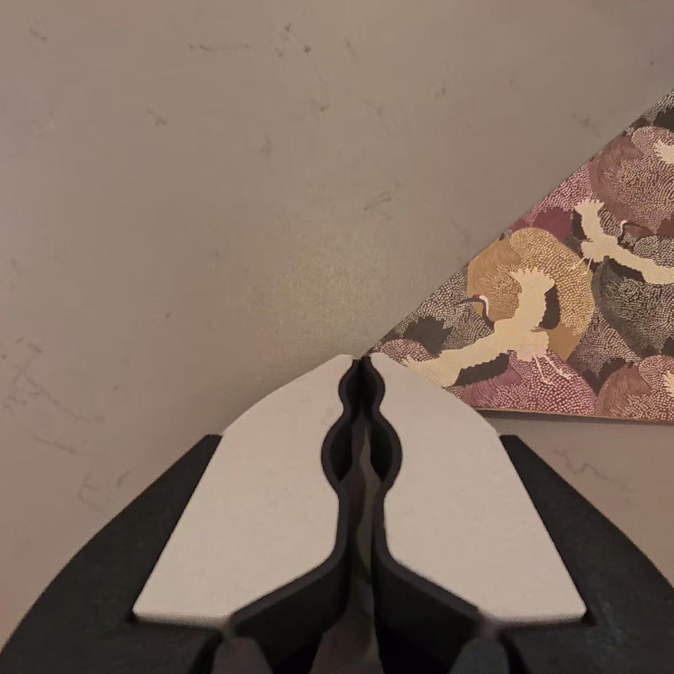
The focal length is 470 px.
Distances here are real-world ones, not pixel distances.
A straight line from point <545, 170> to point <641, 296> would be 5 cm long.
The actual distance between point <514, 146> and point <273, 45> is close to 9 cm.
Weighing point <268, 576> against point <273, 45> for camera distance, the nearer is point <268, 576>.
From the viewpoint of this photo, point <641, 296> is 15 cm away.
